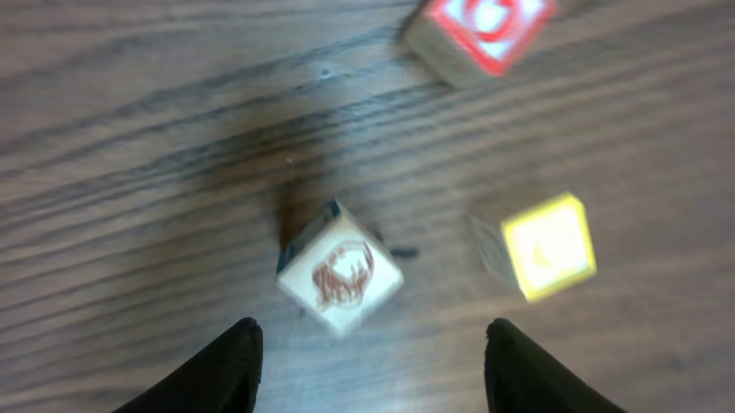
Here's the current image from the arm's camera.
How far is the spot at (x=516, y=138) from me, looking through this camera, in centimeters?
Answer: Roughly 15.4 cm.
How far is the spot at (x=624, y=171) from me, looking through this camera, in centimeters?
Answer: Roughly 16.6 cm.
How far is the spot at (x=219, y=271) from me, looking through this camera, in centimeters?
Answer: Roughly 14.3 cm.
How far is the spot at (x=105, y=275) from me, looking through this camera, in centimeters?
Answer: Roughly 13.6 cm.
How far is the spot at (x=183, y=92) from me, looking through this camera, in centimeters?
Answer: Roughly 12.9 cm.
How far is the spot at (x=368, y=345) from me, looking through this camera, in centimeters?
Answer: Roughly 16.1 cm.
Work out how far the spot at (x=558, y=244) is from the camera's viewpoint. Use centimeters.
Answer: Roughly 13.3 cm.
What is the distance between the spot at (x=516, y=138) and the spot at (x=219, y=271), measured point to point, in centimeters?
Answer: Roughly 13.0 cm.
